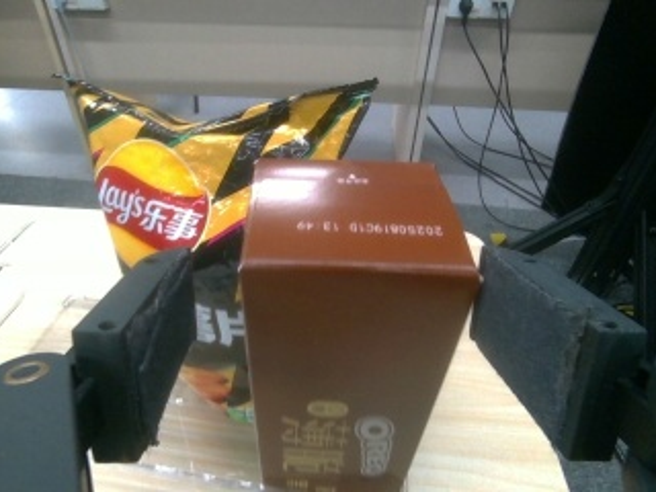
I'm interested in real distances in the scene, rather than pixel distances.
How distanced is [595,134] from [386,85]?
23.61 inches

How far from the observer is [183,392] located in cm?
28.1

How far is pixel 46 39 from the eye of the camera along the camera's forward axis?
1.329 metres

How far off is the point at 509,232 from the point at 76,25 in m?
1.503

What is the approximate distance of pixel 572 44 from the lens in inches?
51.19

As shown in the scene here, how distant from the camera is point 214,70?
54.70 inches

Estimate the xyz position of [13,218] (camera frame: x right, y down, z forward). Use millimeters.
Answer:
(-314, -28, 421)

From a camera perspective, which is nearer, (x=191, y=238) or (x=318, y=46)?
(x=191, y=238)

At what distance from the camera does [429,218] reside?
0.108 metres

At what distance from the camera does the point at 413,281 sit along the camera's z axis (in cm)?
10.0

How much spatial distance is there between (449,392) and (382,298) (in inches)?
8.75

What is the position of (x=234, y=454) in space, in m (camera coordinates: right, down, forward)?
(-0.054, 0.121, 0.254)

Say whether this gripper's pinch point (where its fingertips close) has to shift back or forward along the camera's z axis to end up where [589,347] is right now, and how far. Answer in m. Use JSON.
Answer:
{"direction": "back", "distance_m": 0.043}

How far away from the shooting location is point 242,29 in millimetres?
1309

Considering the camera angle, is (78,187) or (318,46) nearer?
(318,46)

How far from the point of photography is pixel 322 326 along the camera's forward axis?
0.109 m

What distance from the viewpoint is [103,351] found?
0.065 metres

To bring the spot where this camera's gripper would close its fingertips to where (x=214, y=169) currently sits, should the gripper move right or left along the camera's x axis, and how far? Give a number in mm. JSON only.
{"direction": "left", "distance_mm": 43}

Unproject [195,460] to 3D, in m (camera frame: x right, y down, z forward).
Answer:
(-0.076, 0.123, 0.250)

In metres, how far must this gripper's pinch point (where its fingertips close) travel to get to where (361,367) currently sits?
0.028

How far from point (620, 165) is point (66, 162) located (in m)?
1.819

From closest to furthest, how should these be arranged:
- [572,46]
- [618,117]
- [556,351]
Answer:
1. [556,351]
2. [618,117]
3. [572,46]

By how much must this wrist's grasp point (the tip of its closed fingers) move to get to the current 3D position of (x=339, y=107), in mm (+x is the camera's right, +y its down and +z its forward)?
(3, -53, 36)

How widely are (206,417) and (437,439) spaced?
14.1 cm

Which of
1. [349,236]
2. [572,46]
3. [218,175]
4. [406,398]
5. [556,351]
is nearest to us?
[556,351]

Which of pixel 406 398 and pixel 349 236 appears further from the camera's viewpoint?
pixel 406 398

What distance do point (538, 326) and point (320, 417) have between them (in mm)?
77
